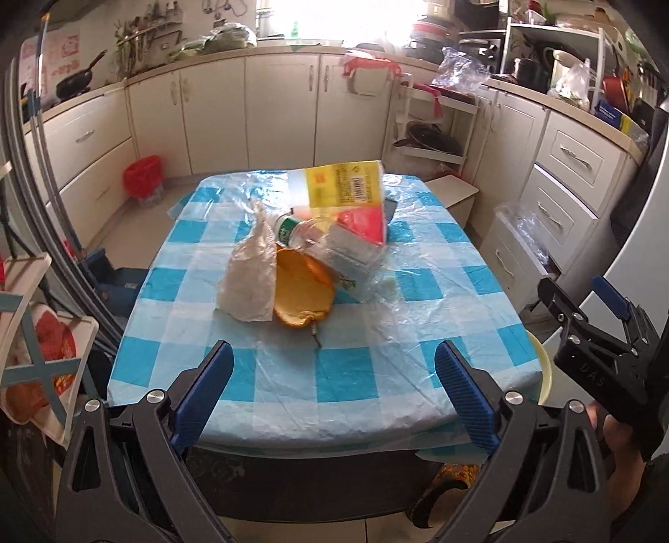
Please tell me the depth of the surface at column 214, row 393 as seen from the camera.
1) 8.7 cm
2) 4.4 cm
1) 8.7 cm
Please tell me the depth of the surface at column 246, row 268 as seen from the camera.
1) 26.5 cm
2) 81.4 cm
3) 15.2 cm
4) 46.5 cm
1) 26.5 cm
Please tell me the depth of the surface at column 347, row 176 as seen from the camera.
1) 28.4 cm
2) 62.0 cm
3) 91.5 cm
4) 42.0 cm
1) 28.4 cm
